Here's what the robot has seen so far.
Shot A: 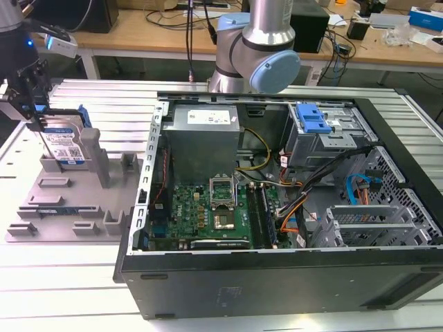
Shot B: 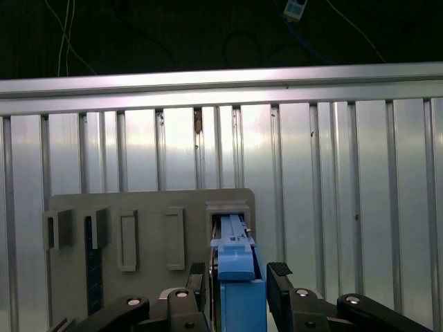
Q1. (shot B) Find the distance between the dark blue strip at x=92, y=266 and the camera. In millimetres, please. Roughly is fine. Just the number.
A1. 256

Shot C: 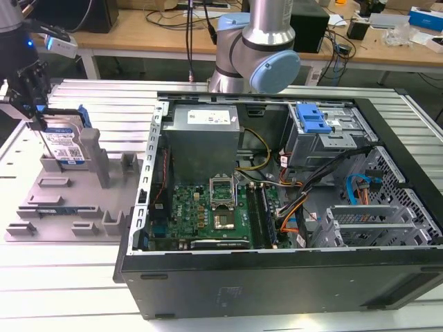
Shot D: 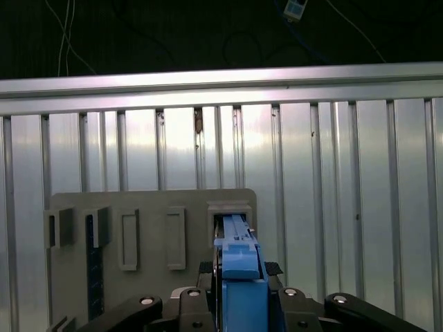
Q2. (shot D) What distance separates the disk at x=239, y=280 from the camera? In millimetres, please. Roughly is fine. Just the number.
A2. 131

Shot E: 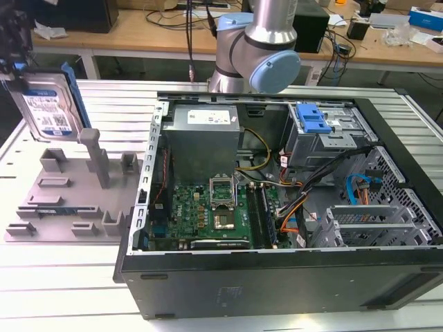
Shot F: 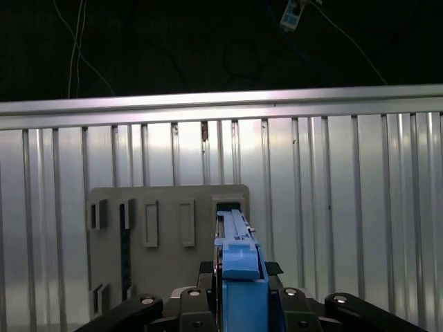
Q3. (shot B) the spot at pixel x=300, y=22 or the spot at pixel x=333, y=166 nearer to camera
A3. spot at pixel x=333, y=166

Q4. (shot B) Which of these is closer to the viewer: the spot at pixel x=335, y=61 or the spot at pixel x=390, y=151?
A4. spot at pixel x=390, y=151

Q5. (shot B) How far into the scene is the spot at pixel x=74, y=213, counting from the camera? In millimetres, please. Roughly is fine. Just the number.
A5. 273

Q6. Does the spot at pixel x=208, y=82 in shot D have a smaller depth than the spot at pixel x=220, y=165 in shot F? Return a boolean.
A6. true

